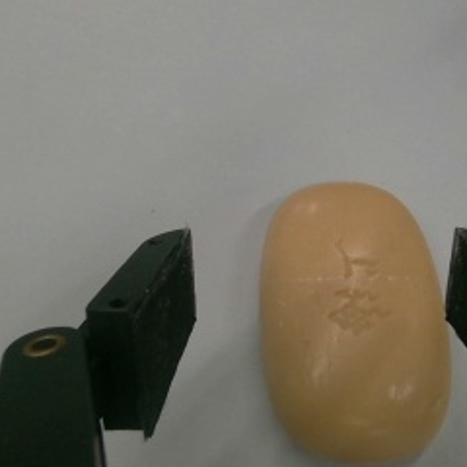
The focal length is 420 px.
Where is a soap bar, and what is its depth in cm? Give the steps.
Position in the image: (357, 322)
Edges: (262, 327), (442, 317)
Size in the image = sqrt((442 - 262)**2 + (327 - 317)**2) = 180 px
Actual size ~ 5.4 cm
Depth = focal length * actual size / size in the image = 420 * 5.4 / 180 = 12.6 cm
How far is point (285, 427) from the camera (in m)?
0.12
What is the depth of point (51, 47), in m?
0.22
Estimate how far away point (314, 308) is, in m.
0.12
